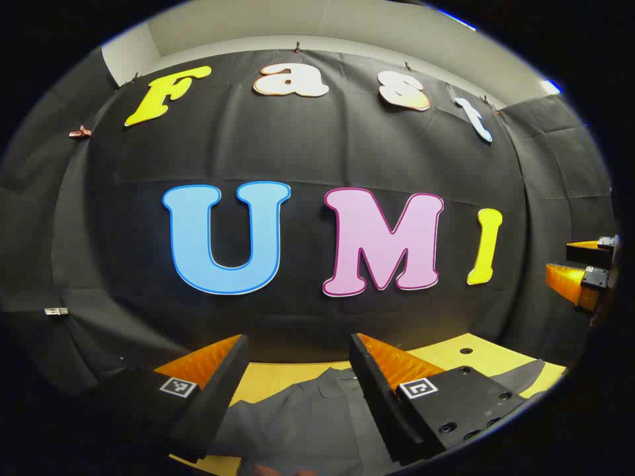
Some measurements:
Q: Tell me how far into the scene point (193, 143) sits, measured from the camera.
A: Point (193, 143) sits about 457 millimeters away.
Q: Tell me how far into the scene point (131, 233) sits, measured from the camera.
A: Point (131, 233) sits about 432 millimeters away.
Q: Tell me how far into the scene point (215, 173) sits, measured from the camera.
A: Point (215, 173) sits about 472 millimeters away.
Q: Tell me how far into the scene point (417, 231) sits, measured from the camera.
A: Point (417, 231) sits about 531 millimeters away.
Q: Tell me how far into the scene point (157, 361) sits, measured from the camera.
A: Point (157, 361) sits about 459 millimeters away.
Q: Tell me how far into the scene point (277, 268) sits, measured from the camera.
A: Point (277, 268) sits about 501 millimeters away.
